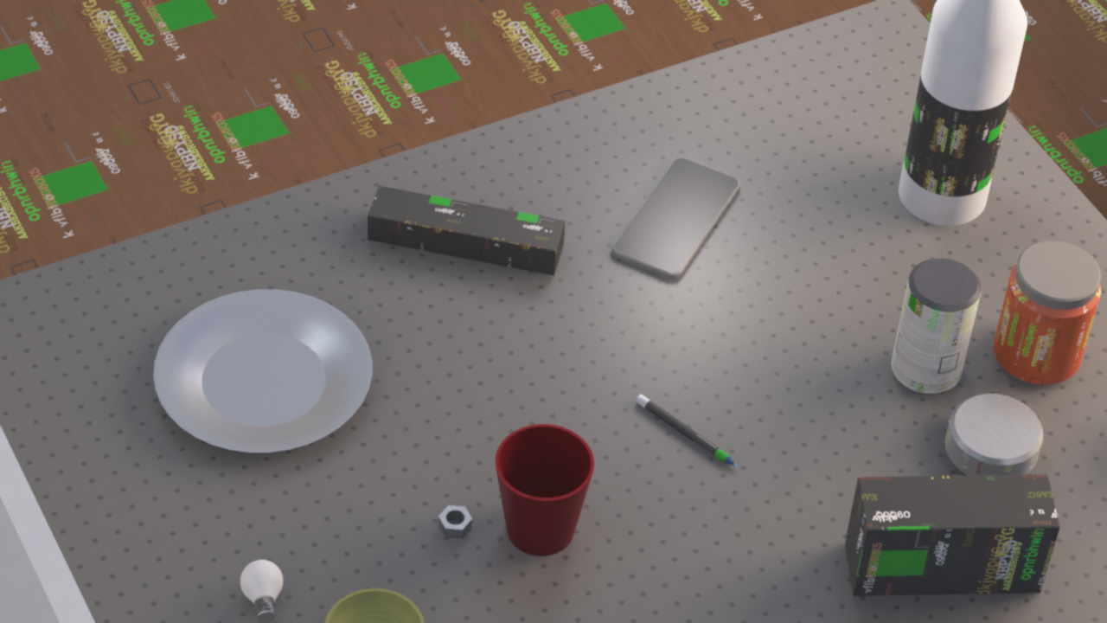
(1) Say the depth of the spot at pixel (655, 258). (Unit: cm) No need to be exact. Format: JSON
Solution: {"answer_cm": 255}
(2) what's the real distance the box at (950, 535) to the jar at (1047, 312)
(Unit: cm) No need to be exact. Format: JSON
Solution: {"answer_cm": 27}
(3) how far away is the phone at (675, 218) from the camera in this shot
(Unit: cm) No need to be exact. Format: JSON
Solution: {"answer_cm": 258}
